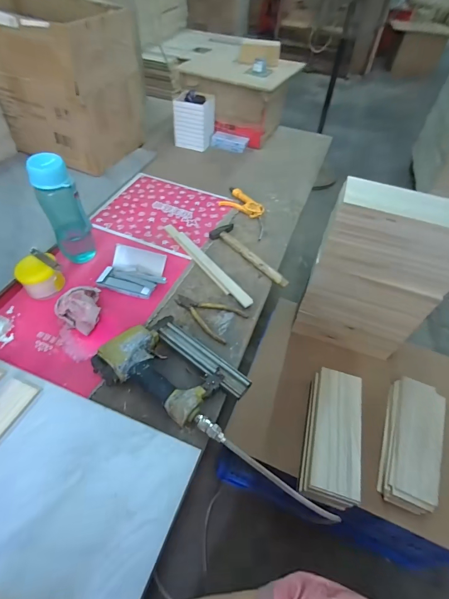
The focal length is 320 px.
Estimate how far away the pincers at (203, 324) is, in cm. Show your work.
Edge pixels: (175, 299), (226, 343)
Real span across the line of sight ≈ 13.8 cm
Span in the image = √((226 - 175)² + (343 - 299)²) = 67 px
Distance = focal length × real span / span in the image = 320 × 13.8 / 67 = 65.9 cm
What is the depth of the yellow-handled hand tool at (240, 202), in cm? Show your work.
Edge pixels: (221, 200), (262, 215)
Real span across the line of sight ≈ 12.6 cm
Span in the image = √((262 - 221)² + (215 - 200)²) = 44 px
Distance = focal length × real span / span in the image = 320 × 12.6 / 44 = 91.6 cm
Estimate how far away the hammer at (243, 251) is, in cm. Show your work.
Edge pixels: (211, 230), (288, 282)
Real span across the line of sight ≈ 22.3 cm
Span in the image = √((288 - 211)² + (282 - 230)²) = 93 px
Distance = focal length × real span / span in the image = 320 × 22.3 / 93 = 76.7 cm
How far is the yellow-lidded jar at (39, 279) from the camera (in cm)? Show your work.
Edge pixels: (24, 257), (55, 294)
Real span across the line of sight ≈ 10.2 cm
Span in the image = √((55 - 24)² + (294 - 257)²) = 48 px
Distance = focal length × real span / span in the image = 320 × 10.2 / 48 = 68.0 cm
